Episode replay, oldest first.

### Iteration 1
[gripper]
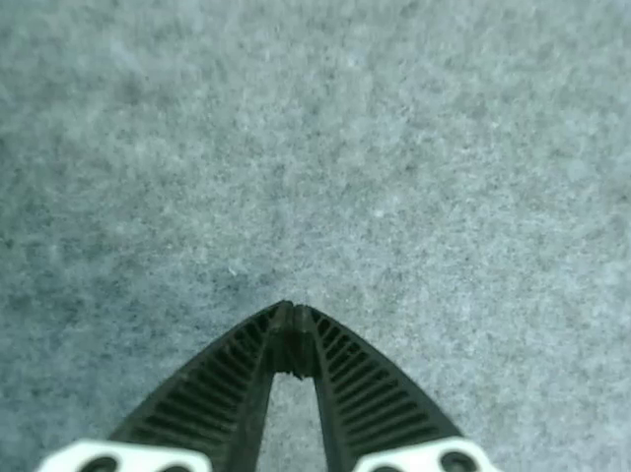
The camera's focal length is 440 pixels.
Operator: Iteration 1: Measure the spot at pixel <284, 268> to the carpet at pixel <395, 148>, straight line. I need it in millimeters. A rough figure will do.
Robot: 53 millimetres

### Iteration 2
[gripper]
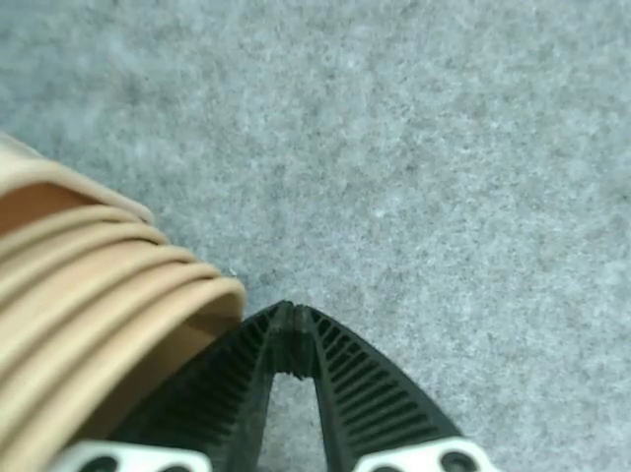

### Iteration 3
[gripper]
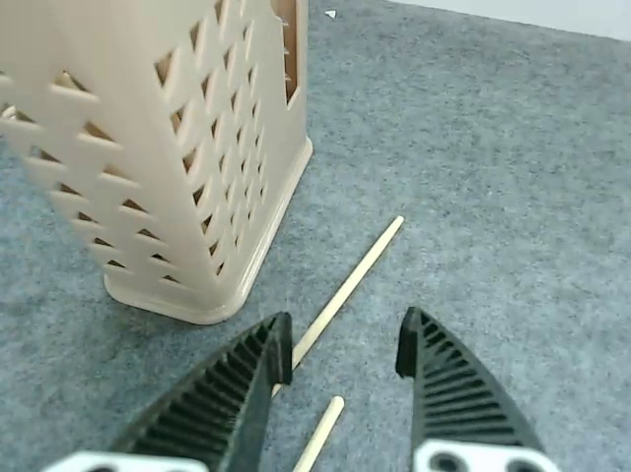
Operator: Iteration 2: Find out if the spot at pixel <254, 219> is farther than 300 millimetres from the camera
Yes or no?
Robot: no
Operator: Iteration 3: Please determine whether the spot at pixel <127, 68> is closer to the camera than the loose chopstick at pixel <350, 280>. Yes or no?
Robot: yes
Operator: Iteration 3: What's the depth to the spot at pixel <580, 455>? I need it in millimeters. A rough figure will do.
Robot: 178 millimetres
